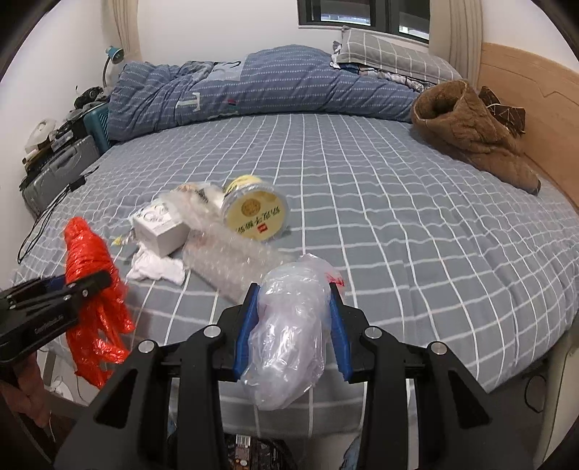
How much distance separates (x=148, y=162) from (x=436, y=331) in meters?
0.783

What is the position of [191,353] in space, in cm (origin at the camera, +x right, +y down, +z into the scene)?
(-3.4, 3.9, 6.1)

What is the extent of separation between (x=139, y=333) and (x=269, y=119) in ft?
2.644

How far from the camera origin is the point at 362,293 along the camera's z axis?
0.731ft

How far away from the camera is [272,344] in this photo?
84mm

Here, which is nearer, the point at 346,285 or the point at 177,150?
the point at 346,285

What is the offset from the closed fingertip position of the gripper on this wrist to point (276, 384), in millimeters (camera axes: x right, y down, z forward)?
(-8, 24, -54)

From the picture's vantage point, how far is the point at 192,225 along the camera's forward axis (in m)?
0.257

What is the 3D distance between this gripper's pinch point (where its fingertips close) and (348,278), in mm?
125

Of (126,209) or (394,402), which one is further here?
(126,209)

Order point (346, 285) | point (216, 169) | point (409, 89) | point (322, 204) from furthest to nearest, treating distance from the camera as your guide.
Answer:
point (409, 89) → point (216, 169) → point (322, 204) → point (346, 285)

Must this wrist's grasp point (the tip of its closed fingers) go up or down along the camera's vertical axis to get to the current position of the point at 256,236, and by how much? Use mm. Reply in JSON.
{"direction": "up", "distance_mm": 36}

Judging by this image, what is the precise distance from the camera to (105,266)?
15.0 cm

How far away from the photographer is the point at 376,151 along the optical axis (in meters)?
0.519

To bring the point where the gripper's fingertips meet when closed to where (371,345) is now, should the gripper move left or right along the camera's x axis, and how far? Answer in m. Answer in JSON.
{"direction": "right", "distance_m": 0.026}

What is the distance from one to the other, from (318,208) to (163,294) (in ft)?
0.818

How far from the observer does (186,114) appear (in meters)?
0.785

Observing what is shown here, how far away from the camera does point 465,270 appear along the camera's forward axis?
0.775 ft

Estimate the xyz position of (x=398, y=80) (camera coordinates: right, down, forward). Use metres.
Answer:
(0.445, -0.671, 0.710)

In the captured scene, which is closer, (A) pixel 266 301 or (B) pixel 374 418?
(B) pixel 374 418

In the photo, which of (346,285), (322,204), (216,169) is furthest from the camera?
(216,169)

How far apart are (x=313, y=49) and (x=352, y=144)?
2.082 ft

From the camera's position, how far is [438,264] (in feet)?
0.824

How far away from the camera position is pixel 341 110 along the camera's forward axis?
790 mm

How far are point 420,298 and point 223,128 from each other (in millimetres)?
804

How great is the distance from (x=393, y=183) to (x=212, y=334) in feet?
1.342

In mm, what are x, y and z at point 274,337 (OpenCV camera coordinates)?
(-9, 42, 86)
